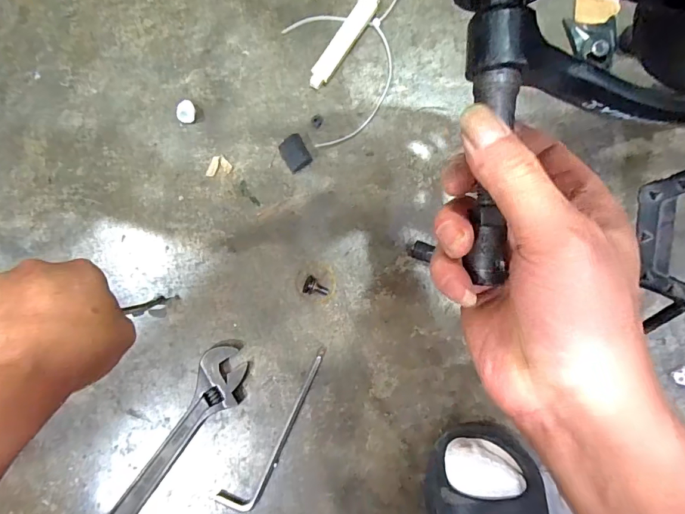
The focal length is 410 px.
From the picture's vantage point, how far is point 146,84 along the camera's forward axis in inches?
19.26

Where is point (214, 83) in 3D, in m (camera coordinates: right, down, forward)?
(-0.150, -0.203, 0.485)

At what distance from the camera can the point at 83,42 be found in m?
0.499

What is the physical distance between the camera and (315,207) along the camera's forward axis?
0.472 meters

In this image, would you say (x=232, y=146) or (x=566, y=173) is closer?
(x=566, y=173)

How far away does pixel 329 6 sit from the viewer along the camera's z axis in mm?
481

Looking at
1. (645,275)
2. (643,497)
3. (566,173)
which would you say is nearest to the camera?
(643,497)

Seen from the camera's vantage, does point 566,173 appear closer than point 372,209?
Yes

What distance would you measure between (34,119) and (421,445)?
58.9cm

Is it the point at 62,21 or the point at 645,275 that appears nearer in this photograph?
the point at 645,275

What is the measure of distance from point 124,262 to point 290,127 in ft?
0.818

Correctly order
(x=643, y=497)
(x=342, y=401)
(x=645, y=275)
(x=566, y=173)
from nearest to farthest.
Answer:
1. (x=643, y=497)
2. (x=566, y=173)
3. (x=645, y=275)
4. (x=342, y=401)

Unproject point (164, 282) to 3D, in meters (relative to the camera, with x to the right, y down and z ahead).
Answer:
(-0.205, 0.029, 0.478)

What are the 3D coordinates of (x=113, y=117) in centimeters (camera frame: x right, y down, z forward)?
(-27.2, -16.6, 49.2)

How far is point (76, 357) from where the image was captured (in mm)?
229

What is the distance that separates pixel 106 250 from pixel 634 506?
520 millimetres

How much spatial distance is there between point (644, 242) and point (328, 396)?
32.8 cm

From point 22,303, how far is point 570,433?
28.8 centimetres

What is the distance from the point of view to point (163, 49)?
491 mm

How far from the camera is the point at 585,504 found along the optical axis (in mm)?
176

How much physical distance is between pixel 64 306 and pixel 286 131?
310 millimetres

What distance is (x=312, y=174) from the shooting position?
474 mm

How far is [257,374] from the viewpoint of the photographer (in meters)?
0.466
